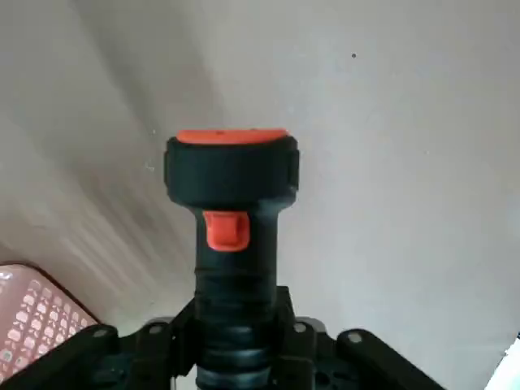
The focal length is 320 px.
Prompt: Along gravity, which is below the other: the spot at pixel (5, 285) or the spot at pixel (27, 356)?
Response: The spot at pixel (5, 285).

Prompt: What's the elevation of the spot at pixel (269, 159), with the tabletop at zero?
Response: 184 mm.

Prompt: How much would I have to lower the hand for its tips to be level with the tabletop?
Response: 188 mm.

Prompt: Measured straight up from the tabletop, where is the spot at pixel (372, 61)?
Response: 0 mm.

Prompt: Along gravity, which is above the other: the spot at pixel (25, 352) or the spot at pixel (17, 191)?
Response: The spot at pixel (25, 352).

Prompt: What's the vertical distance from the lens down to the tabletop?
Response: 273 mm.

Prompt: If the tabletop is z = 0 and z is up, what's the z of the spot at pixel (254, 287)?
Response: 206 mm.

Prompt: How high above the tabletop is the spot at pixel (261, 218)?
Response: 192 mm.

